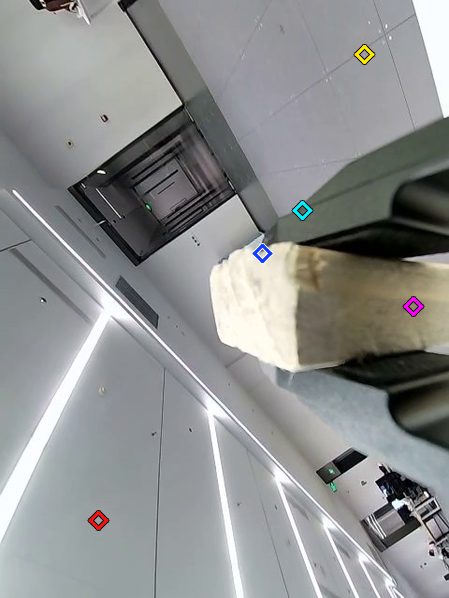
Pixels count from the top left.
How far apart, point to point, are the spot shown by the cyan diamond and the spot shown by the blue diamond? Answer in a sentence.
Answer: The spot shown by the cyan diamond and the spot shown by the blue diamond sit about 1.4 cm from each other.
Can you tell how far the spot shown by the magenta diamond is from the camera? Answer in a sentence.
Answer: Judging by eye, the spot shown by the magenta diamond is 7.1 cm from the camera.
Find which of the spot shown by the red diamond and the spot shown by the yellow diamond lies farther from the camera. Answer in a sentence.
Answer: Seen from the camera, of the spot shown by the red diamond and the spot shown by the yellow diamond the further one is the spot shown by the red diamond.
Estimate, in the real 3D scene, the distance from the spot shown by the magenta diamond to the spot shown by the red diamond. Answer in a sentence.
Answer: The spot shown by the red diamond lies at a distance from the spot shown by the magenta diamond of about 228.3 cm.
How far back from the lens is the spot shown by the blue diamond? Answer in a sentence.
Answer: The spot shown by the blue diamond lies at roughly 6.8 cm from the camera.
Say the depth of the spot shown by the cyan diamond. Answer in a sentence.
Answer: The spot shown by the cyan diamond has a depth from the camera of 6.6 cm.
